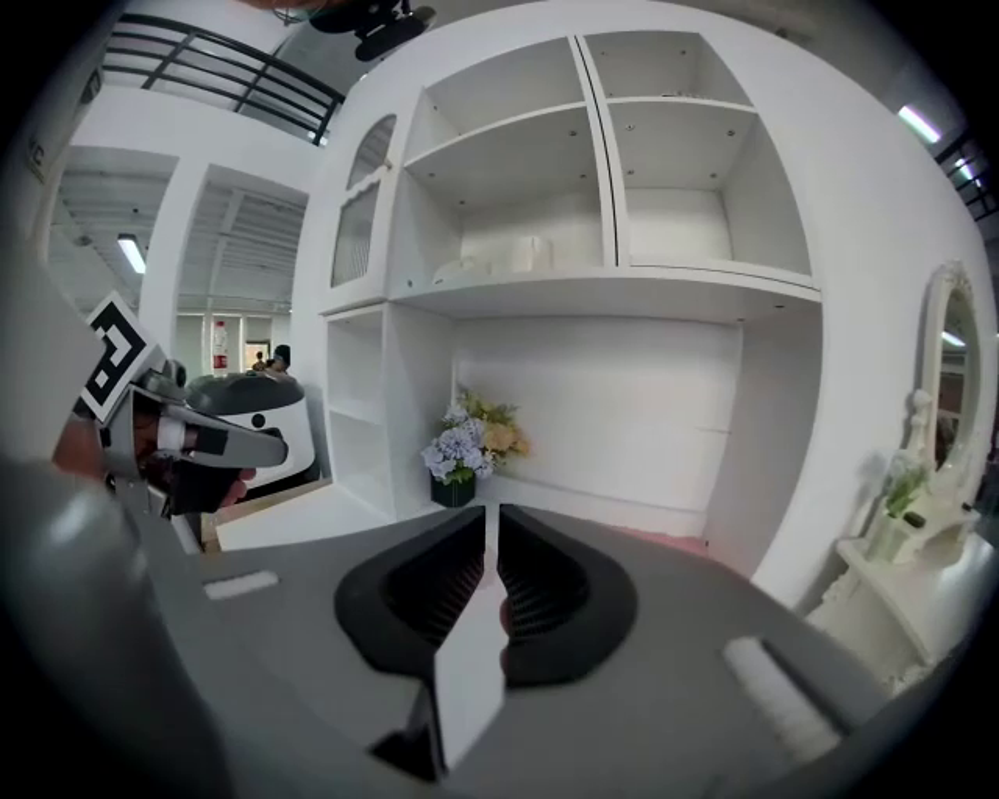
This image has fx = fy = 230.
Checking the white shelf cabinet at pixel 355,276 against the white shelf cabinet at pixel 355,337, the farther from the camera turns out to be the white shelf cabinet at pixel 355,337.
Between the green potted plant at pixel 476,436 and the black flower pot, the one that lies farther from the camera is the black flower pot.
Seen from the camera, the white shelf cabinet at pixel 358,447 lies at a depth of 65 centimeters.
